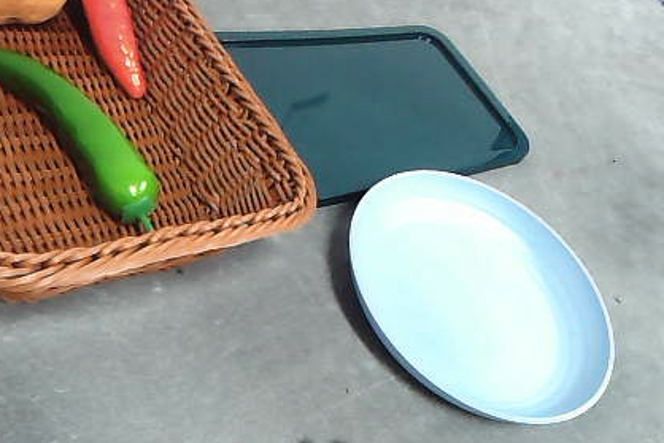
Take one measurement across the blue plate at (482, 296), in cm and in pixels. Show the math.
Real size ≈ 19.6 cm
Edges: (361, 198), (598, 401)
Apparent size = sqrt((598 - 361)^2 + (401 - 198)^2) = 312 px
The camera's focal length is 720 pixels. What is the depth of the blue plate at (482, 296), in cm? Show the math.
Depth = focal length * real size / apparent size = 720 * 19.6 / 312 = 45.2 cm
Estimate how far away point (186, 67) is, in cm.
44.1
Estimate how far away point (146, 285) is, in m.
0.394
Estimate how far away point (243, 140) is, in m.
0.420
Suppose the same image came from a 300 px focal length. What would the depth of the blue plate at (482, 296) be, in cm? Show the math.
Depth = focal length * real size / apparent size = 300 * 19.6 / 312 = 18.8 cm
